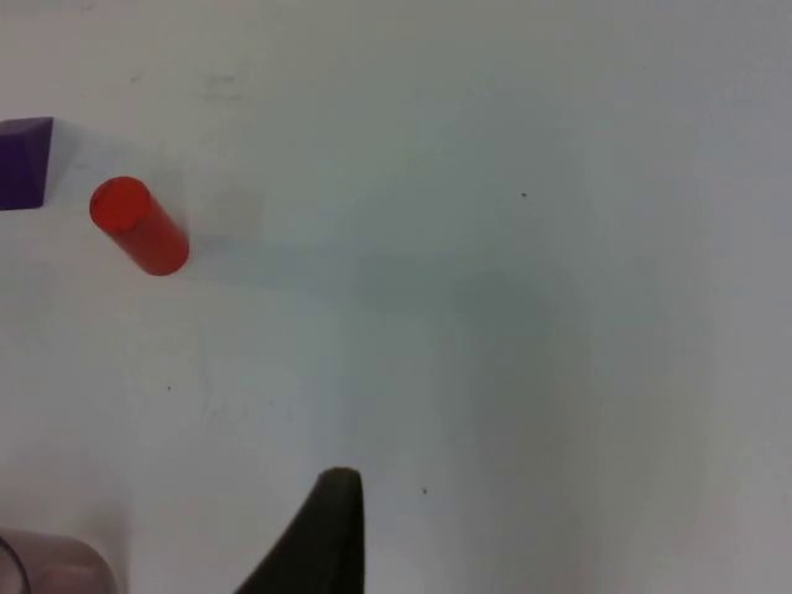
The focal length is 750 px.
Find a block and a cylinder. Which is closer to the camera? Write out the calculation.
Block: pixel (25, 162), depth ~ 41.3 cm
Cylinder: pixel (140, 225), depth ~ 35.9 cm
Compare the depths: 35.9 < 41.3
Closer: cylinder
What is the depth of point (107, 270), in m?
0.41
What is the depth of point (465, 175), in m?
0.42
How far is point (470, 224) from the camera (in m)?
0.41
